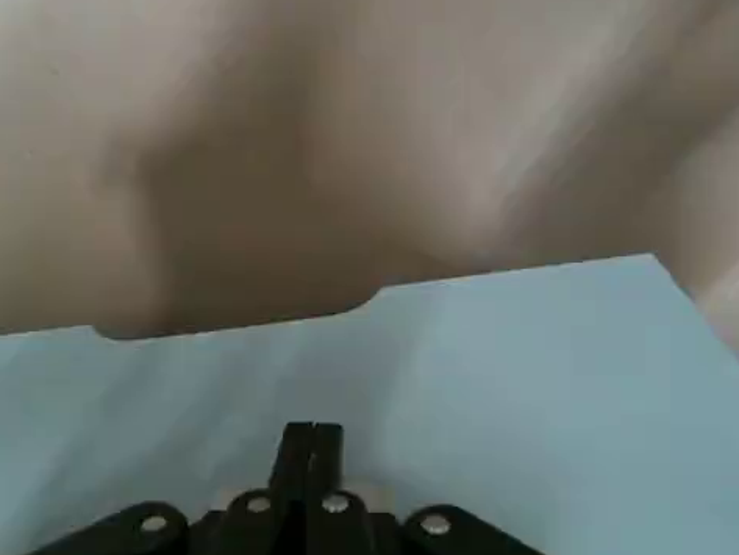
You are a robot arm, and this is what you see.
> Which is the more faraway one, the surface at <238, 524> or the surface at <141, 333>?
surface at <141, 333>
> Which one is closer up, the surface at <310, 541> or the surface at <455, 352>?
surface at <310, 541>
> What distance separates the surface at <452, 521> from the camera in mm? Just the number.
105
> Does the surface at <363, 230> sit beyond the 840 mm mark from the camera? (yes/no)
No.
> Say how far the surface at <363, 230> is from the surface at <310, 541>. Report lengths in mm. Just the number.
311
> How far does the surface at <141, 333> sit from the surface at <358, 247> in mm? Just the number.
177
